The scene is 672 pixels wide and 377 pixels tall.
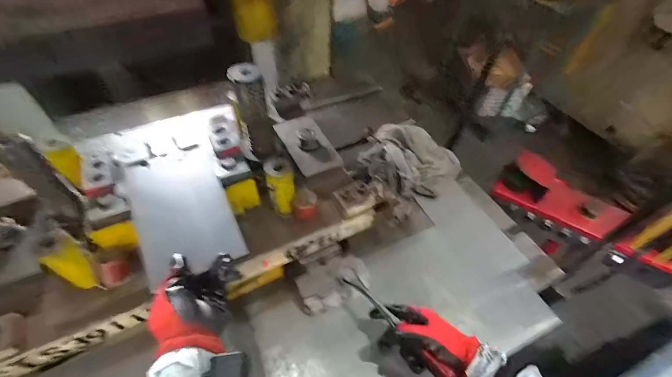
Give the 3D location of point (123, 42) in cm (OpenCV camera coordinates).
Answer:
(-113.4, -78.0, 175.9)

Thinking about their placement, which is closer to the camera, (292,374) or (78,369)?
(78,369)

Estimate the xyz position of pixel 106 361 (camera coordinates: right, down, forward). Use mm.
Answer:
(-313, 238, 451)

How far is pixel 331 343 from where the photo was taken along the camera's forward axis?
0.551m

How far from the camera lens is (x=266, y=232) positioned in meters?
0.540

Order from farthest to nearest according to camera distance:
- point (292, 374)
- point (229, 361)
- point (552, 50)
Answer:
point (552, 50), point (292, 374), point (229, 361)

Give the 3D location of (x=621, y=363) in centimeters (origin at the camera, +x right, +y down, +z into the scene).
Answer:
(116.7, 71.6, 134.8)

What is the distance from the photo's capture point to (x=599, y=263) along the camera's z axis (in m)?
1.072

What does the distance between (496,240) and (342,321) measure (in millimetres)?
379

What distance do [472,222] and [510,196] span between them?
0.506 m

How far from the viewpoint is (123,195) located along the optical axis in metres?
0.468

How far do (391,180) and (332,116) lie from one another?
321 millimetres

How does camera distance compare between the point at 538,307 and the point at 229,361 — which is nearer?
the point at 229,361

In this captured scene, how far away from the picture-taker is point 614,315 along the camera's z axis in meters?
1.268

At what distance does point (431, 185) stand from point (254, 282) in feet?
1.448

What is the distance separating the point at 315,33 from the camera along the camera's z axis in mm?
943

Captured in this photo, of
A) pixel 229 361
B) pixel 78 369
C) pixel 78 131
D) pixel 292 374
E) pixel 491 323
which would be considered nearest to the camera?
pixel 229 361

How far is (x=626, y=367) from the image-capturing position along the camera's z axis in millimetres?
1337

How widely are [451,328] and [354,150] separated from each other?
0.507 m

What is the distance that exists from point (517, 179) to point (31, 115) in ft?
4.781

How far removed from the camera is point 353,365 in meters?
0.535

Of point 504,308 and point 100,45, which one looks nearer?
point 504,308

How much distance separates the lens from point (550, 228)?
43.35 inches
